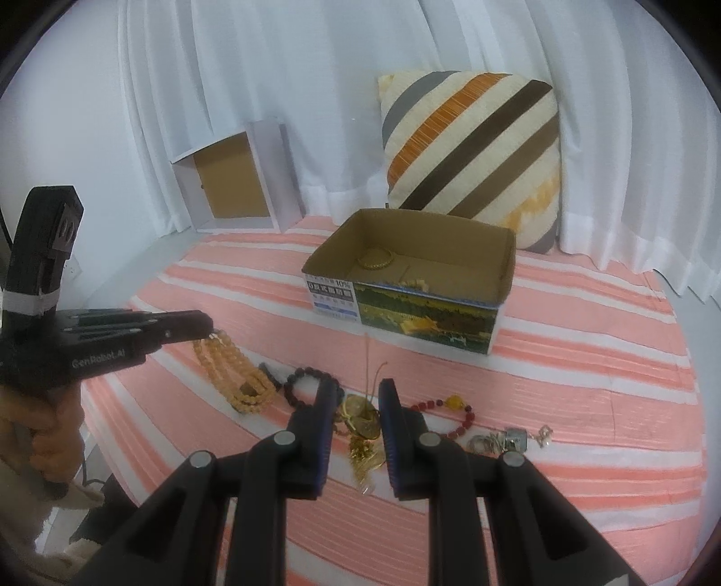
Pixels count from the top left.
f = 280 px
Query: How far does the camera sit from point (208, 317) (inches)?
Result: 7.3
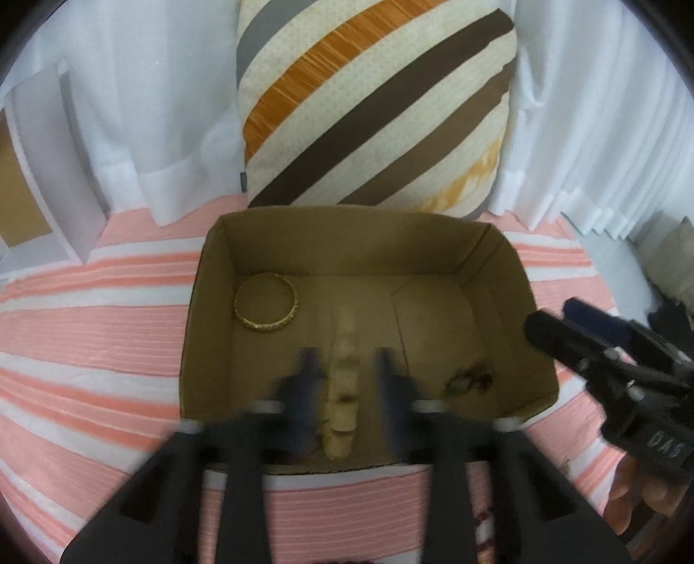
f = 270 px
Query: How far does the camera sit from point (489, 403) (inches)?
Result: 9.0
